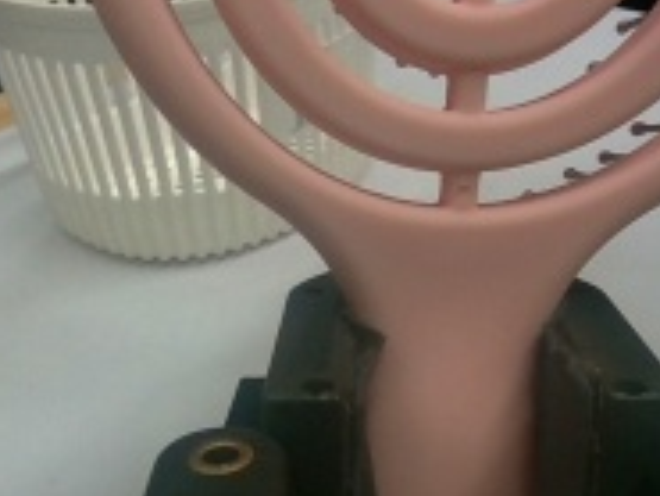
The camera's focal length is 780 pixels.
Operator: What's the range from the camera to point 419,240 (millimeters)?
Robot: 78 millimeters
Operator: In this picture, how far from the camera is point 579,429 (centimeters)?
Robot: 7.5 centimeters
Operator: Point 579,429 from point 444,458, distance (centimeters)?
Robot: 1.7 centimeters
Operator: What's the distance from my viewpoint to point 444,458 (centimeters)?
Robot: 8.6 centimeters
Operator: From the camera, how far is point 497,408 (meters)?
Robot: 0.086 meters
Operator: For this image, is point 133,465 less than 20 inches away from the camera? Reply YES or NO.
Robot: YES
